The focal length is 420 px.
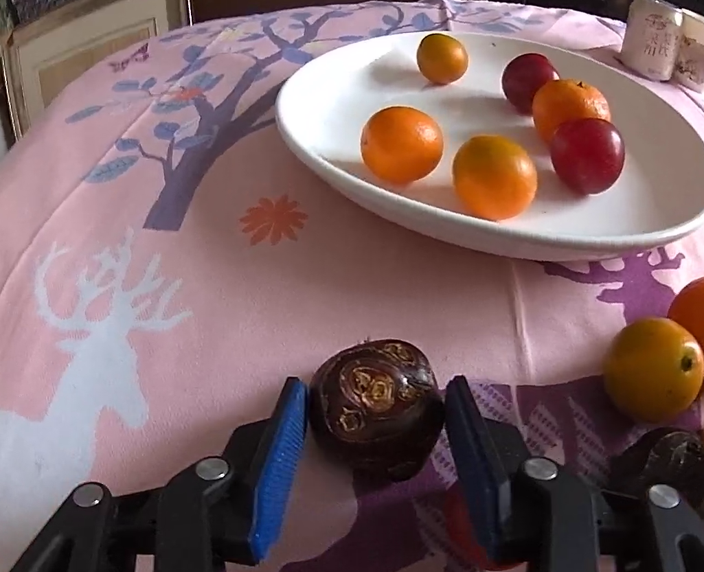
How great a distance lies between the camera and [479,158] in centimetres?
15.7

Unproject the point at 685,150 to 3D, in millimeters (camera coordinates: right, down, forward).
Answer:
(197, -82, 184)

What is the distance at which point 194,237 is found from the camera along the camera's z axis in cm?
19.3

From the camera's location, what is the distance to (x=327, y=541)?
10.8 centimetres

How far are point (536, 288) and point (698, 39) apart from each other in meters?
0.401

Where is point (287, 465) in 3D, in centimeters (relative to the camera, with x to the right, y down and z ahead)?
(-1.6, 4.3, 9.5)

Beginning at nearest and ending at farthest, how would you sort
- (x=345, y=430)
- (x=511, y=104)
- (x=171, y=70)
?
(x=345, y=430) < (x=511, y=104) < (x=171, y=70)

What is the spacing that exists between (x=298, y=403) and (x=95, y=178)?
8.90 inches

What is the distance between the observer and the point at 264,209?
202 mm

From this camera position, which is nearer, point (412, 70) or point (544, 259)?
point (544, 259)

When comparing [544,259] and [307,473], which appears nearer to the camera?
[307,473]

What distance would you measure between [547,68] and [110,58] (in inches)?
20.55

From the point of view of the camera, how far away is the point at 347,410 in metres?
0.112

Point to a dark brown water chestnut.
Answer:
(376,409)

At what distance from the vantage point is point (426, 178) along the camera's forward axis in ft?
0.656

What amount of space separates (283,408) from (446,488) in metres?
0.057

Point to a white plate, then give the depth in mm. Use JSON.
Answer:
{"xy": [326, 136], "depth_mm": 224}

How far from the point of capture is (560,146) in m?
0.172

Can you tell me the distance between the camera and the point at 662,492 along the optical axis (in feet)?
0.196
